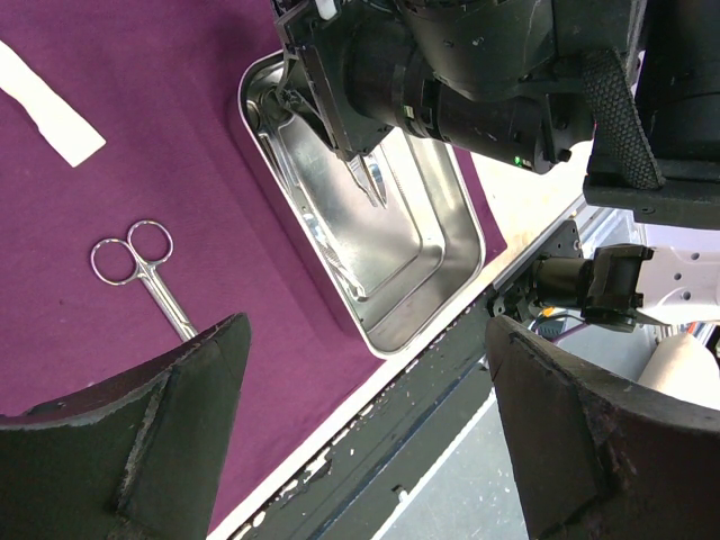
Q1. camera to pixel (50, 295) distance pls
(a) 3cm
(b) 13cm
(c) 25cm
(d) 6cm
A1. (c) 25cm

Q2. What distance separates pixel (357, 335) from the camera?
(a) 88cm
(b) 36cm
(c) 56cm
(d) 23cm
A2. (b) 36cm

Q3. Out of pixel (442, 207) and pixel (586, 415), which one is the farther away?
(a) pixel (586, 415)
(b) pixel (442, 207)
A3. (b) pixel (442, 207)

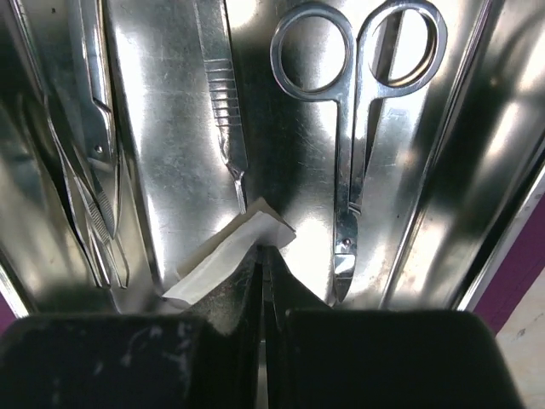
Q4. camera to pixel (31, 49) distance pls
(a) 4cm
(b) 18cm
(c) 7cm
(d) 11cm
A4. (d) 11cm

Q5. What distance separates pixel (365, 79) from the camera?
(a) 7cm
(b) 11cm
A5. (b) 11cm

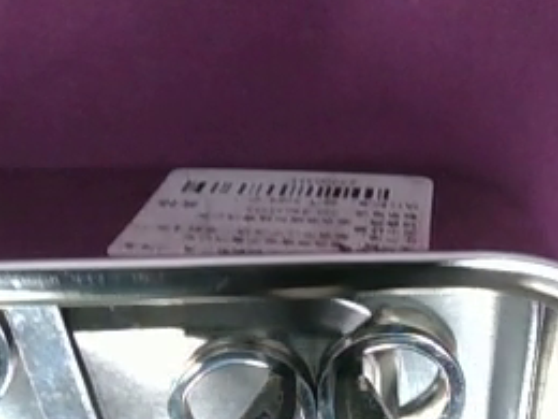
Q6. camera to pixel (445, 366) distance pls
(a) 14cm
(b) 8cm
A6. (a) 14cm

Q7. What distance separates pixel (121, 5) from the camera?
(a) 70cm
(b) 22cm
(c) 39cm
(d) 12cm
A7. (d) 12cm

